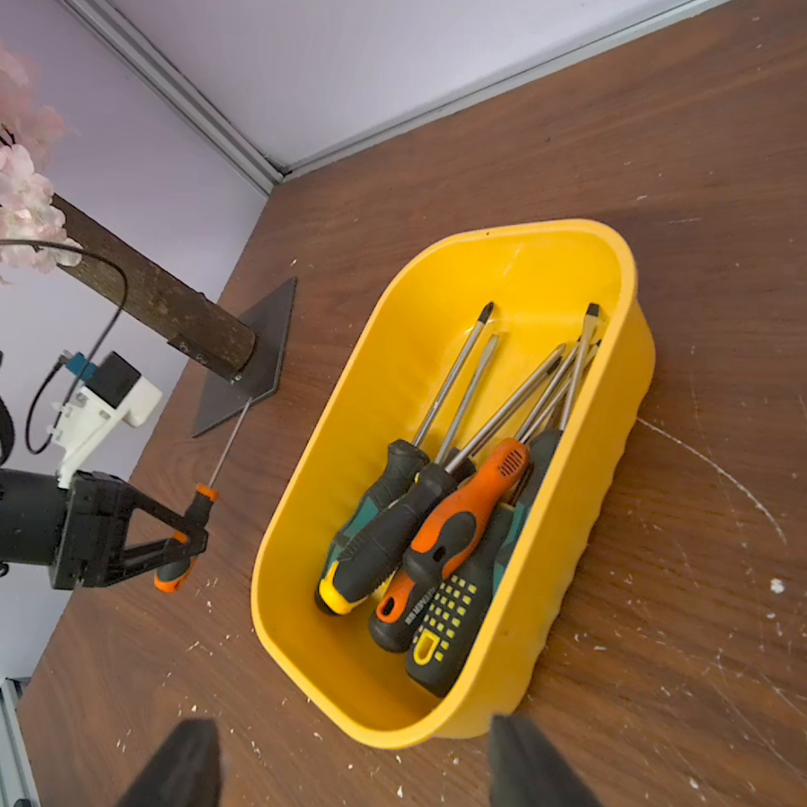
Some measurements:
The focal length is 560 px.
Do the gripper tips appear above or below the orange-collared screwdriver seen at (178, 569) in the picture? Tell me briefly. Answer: In the picture, the gripper tips are below the orange-collared screwdriver seen at (178, 569).
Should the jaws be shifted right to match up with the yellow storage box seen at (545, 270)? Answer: yes
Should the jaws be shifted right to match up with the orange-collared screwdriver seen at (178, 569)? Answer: no
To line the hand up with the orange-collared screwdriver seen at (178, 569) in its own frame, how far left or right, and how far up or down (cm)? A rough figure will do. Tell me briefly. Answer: Go 12 centimeters to the left and 20 centimeters down.
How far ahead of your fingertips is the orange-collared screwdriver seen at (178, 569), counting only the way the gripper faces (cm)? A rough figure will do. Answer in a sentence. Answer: In the pointing direction, the distance still to close between the jaws and the orange-collared screwdriver seen at (178, 569) is 29 centimeters.
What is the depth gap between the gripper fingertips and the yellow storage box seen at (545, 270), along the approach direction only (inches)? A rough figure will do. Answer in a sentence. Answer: Depth-wise, along the approach, the yellow storage box seen at (545, 270) lies in front of the fingers by 10 inches.
